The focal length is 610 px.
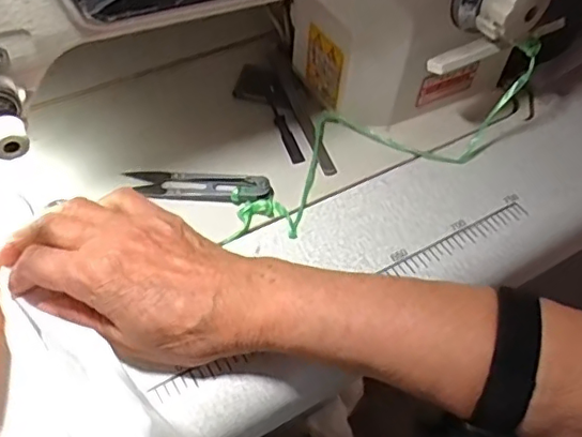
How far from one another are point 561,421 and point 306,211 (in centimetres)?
19.4

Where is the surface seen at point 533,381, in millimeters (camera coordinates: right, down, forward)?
(113, 76, 285)

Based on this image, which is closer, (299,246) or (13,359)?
(13,359)

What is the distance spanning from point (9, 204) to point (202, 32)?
0.21m

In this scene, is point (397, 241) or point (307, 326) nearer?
point (307, 326)

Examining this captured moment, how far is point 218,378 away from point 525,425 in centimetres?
15.8

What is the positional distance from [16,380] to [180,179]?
163 mm

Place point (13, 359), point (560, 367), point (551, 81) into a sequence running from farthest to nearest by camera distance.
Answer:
point (551, 81) → point (13, 359) → point (560, 367)

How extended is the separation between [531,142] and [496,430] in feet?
0.75

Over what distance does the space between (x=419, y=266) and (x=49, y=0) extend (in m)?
0.26

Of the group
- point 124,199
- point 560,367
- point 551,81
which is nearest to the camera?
point 560,367

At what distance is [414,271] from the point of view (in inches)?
15.15

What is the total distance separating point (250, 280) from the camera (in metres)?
0.32

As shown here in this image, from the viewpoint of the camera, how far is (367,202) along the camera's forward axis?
16.20 inches

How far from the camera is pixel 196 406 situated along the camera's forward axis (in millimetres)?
324

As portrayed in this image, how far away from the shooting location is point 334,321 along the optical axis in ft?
1.01

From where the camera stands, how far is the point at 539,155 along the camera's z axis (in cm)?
44.0

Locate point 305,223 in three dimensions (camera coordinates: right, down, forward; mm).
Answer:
(9, 3, 399)

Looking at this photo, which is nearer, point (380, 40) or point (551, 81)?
point (380, 40)

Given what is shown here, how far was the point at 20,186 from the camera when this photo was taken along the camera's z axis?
1.326 ft

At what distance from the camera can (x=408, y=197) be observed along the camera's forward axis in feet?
1.37

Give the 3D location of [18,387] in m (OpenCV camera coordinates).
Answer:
(-0.136, 0.084, 0.304)

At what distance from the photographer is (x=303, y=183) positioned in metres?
0.42
